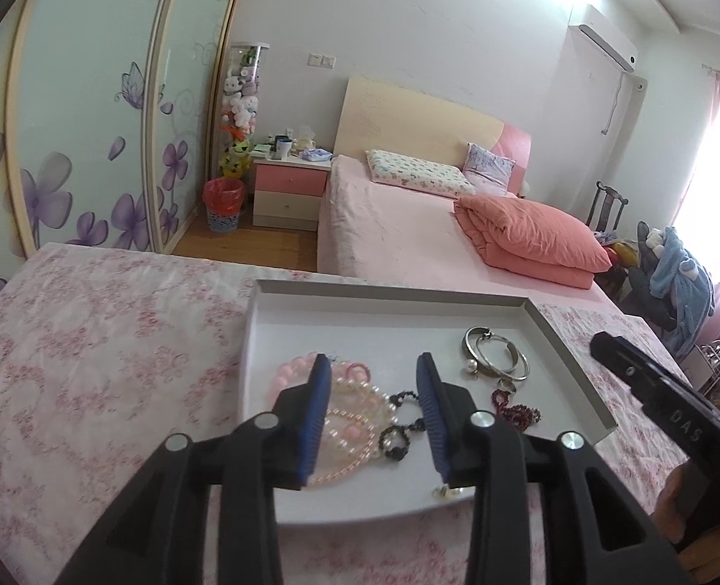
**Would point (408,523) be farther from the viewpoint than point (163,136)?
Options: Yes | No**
No

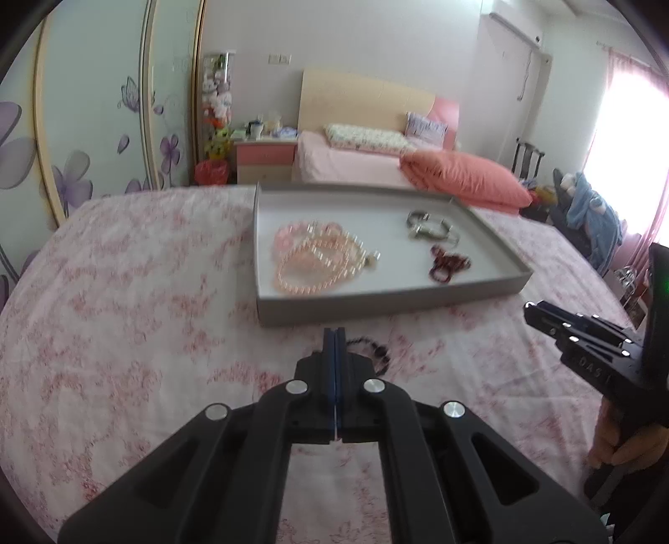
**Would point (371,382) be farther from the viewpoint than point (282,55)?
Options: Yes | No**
No

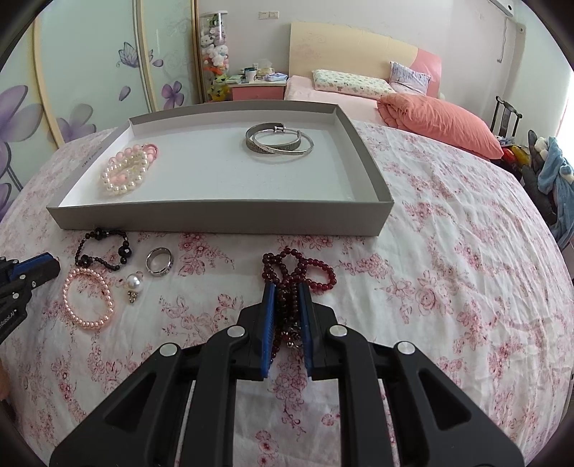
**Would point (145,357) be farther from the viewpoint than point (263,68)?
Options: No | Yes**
No

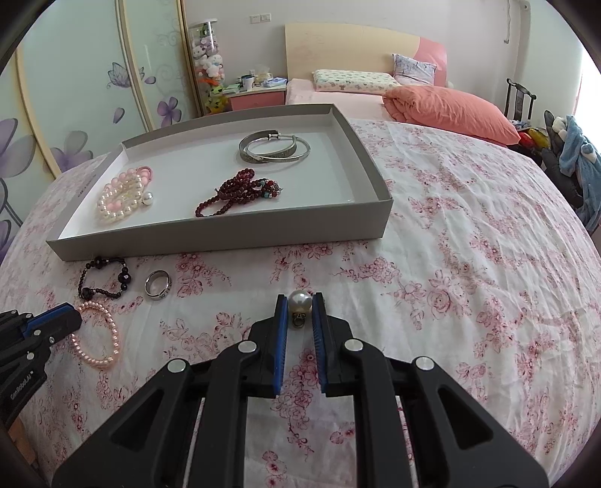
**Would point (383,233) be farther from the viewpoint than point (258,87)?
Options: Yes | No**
No

